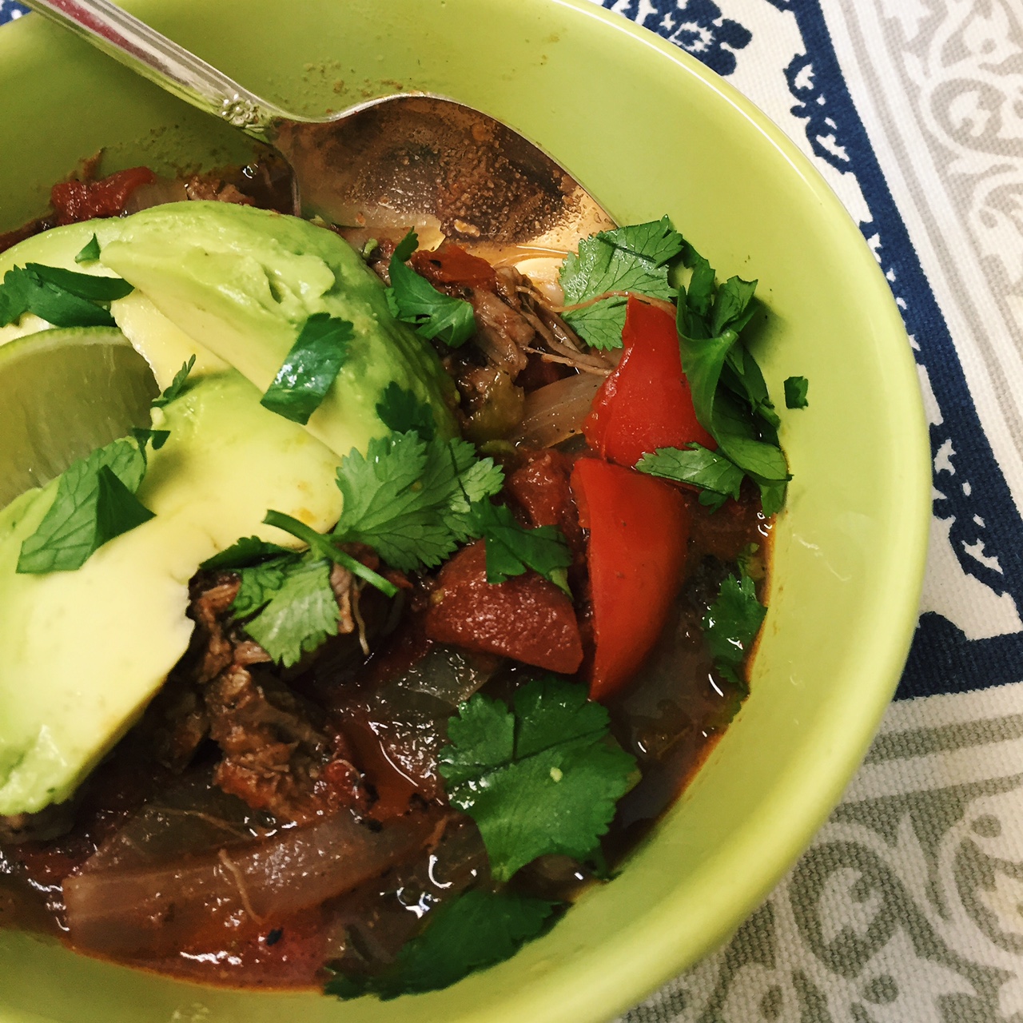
Give me a length estimate for the sliced onion located at (232, 884).
1. 2 inches 2. 12 inches 3. 7 inches 4. 4 inches
1. 2 inches

What's the depth of the avocado slice located at (272, 303) in this frame?
1. 29 inches 2. 14 inches 3. 63 inches 4. 6 inches
4. 6 inches

I want to know how far the sliced onion located at (232, 884) is from the camera.
1. 9 inches 2. 7 inches 3. 14 inches
2. 7 inches

